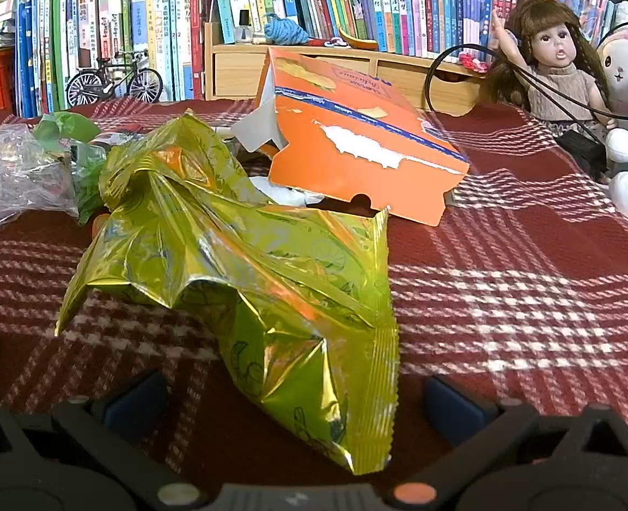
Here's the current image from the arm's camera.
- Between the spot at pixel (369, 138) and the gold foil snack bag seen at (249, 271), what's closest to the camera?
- the gold foil snack bag seen at (249, 271)
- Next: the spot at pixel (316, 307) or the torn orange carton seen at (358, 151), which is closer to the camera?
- the spot at pixel (316, 307)
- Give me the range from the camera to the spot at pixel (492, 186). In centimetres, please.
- approximately 33.6 cm
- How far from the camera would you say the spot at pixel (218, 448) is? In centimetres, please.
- approximately 12.4 cm
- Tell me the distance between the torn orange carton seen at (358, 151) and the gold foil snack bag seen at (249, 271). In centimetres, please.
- approximately 14.8 cm
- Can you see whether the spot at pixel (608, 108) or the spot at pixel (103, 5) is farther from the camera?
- the spot at pixel (103, 5)
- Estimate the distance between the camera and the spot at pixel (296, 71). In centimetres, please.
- approximately 24.0 cm
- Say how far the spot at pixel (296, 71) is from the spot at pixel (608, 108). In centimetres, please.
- approximately 46.9 cm
